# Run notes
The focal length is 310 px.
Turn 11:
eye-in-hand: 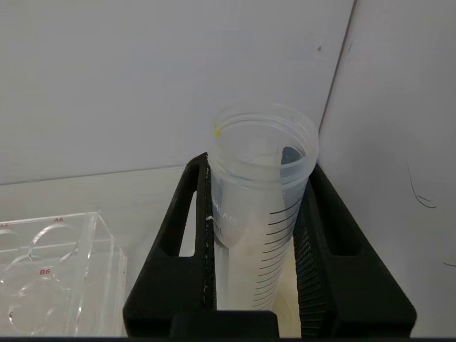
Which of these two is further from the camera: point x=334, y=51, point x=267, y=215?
Point x=334, y=51.

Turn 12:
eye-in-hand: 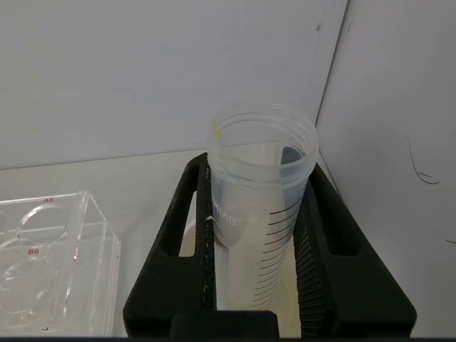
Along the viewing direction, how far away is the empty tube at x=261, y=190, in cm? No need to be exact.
10 cm.

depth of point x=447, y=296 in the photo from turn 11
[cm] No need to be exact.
17 cm.

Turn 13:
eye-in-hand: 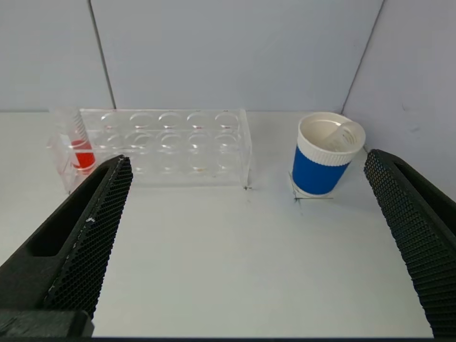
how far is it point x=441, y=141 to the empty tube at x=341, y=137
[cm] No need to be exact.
10 cm.

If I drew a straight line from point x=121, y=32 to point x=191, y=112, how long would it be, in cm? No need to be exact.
15 cm.

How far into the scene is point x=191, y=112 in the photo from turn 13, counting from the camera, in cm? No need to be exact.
42 cm.

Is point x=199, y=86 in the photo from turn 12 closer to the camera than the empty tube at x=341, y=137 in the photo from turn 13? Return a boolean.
True

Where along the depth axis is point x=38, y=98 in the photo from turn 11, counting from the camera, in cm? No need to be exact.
25 cm.

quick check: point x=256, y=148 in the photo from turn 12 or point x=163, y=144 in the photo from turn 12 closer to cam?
Point x=256, y=148 in the photo from turn 12.

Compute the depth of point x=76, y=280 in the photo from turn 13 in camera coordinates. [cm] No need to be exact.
8 cm.

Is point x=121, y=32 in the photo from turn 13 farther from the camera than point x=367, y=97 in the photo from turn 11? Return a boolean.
True

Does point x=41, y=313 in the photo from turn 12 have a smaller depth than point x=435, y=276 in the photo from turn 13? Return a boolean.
False

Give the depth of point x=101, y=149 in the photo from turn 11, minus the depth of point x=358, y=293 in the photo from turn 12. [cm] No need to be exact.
23 cm.

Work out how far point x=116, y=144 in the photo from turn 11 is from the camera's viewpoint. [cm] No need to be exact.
30 cm.

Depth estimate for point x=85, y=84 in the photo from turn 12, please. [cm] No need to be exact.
26 cm.

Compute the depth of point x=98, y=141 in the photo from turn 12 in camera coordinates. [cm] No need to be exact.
30 cm.

